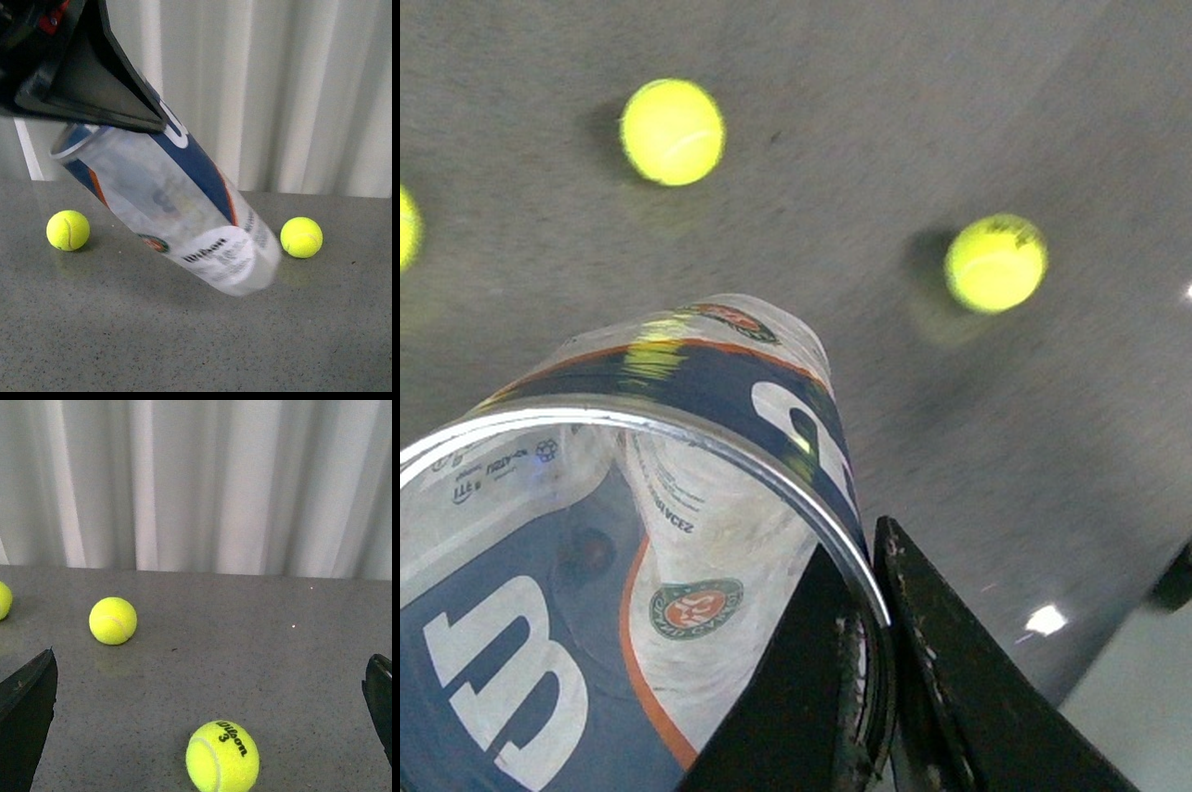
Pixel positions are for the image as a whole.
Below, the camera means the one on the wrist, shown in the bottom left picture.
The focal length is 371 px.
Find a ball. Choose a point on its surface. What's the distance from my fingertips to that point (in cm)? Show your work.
Where the fingertips would meet: at (203, 662), depth ~ 10.0 cm
Ball: at (221, 759), depth ~ 31.2 cm
Forward = object depth - fingertip depth = 31.2 - 10.0 = 21.2 cm
Right of the fingertips ~ 3.2 cm
Down from the fingertips ~ 13.0 cm
Distance = sqrt(forward**2 + right**2 + down**2) = sqrt(21.2**2 + 3.2**2 + 13.0**2) = 25.1 cm
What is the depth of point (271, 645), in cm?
53.5
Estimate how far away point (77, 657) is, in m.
0.510
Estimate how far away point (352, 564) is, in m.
0.727
